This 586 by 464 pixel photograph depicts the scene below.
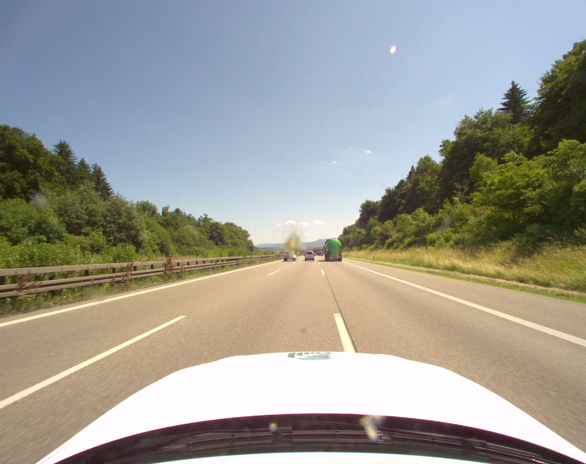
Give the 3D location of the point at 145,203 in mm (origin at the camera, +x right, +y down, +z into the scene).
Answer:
(-41868, -7670, 79917)

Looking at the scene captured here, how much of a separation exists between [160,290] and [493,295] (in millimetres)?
12172

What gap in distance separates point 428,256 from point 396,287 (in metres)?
15.6

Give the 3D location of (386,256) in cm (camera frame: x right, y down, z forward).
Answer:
(1510, 387, 4210)

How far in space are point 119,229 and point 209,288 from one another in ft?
160

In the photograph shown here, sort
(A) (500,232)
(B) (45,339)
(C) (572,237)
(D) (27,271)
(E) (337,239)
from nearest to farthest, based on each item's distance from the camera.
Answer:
1. (B) (45,339)
2. (D) (27,271)
3. (C) (572,237)
4. (A) (500,232)
5. (E) (337,239)

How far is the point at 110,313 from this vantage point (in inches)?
276

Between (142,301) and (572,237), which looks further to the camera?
(572,237)

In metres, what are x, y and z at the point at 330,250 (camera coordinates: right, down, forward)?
(6.34, 3.04, 44.28)

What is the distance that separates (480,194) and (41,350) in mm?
28368

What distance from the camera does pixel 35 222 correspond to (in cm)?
4035

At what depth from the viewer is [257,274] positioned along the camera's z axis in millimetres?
18738

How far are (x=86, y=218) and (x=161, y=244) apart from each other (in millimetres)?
19176

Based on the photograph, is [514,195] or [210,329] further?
[514,195]

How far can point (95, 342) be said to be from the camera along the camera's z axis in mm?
4613

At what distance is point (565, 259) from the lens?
1204 cm

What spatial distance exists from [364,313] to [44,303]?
29.4 feet

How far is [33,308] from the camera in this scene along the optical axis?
25.0ft

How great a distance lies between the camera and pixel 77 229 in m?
45.4

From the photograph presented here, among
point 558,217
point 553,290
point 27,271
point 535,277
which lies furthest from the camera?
point 558,217

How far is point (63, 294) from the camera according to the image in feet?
29.5

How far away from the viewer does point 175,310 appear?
7.19 metres

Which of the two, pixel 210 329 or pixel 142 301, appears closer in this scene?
pixel 210 329
